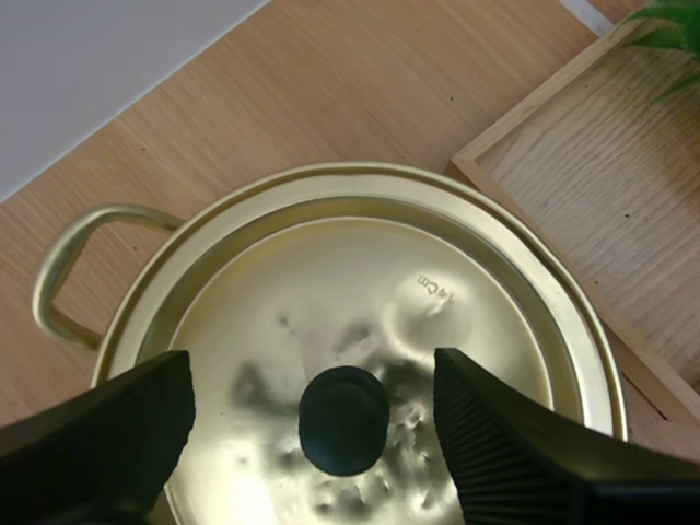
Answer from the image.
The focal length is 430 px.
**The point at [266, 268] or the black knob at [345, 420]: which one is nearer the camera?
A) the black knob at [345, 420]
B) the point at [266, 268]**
A)

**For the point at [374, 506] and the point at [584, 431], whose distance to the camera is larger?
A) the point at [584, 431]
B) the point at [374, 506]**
B)

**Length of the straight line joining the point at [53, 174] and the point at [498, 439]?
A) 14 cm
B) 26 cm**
B)

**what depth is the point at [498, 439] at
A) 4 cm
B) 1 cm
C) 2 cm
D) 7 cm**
D)

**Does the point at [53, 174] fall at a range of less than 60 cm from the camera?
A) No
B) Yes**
B)

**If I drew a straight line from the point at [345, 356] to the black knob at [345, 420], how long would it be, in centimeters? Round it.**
3 cm.

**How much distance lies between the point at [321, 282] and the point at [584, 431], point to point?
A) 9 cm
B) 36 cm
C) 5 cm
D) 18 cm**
A)

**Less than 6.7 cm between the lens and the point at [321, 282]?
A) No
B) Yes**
A)

